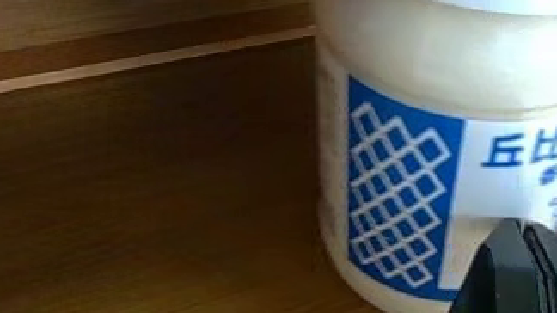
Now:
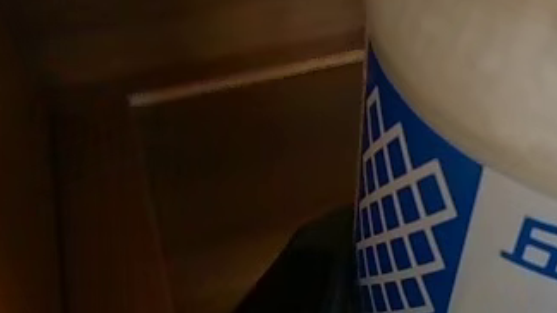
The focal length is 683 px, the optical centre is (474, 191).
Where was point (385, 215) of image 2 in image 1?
on the gripper
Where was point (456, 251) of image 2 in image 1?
on the gripper
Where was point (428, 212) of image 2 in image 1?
on the gripper
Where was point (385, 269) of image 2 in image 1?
on the gripper
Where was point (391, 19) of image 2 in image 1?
moved
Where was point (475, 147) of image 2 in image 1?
moved
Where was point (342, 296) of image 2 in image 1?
on the gripper
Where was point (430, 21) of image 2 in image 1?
moved
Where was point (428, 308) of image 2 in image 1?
on the gripper
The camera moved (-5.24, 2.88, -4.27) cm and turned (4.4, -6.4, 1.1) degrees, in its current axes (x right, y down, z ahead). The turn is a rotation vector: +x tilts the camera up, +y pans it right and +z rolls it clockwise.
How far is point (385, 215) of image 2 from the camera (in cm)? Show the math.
Same point in image 1: it moves with the camera, so can't triangulate
Depth ≈ 7.4 cm
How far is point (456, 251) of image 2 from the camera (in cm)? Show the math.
Same point in image 1: it moves with the camera, so can't triangulate
Depth ≈ 6.7 cm
